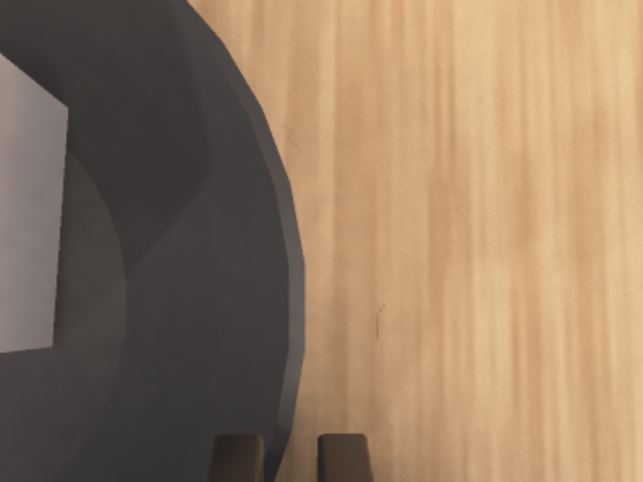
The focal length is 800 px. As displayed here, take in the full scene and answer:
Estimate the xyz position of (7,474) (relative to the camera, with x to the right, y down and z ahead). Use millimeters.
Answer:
(-65, 48, 167)

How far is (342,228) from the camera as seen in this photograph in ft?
0.576

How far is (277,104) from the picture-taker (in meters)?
0.178

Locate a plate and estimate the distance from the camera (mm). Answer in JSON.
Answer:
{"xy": [132, 270], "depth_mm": 170}

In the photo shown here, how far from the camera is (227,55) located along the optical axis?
154 millimetres

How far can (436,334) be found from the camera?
0.570ft

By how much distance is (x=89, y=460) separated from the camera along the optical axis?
166 mm

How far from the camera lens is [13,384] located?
169 millimetres

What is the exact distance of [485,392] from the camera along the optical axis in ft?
0.566

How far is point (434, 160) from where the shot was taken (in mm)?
177

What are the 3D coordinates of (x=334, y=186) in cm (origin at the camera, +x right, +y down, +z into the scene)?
(0.3, -1.2, 17.7)
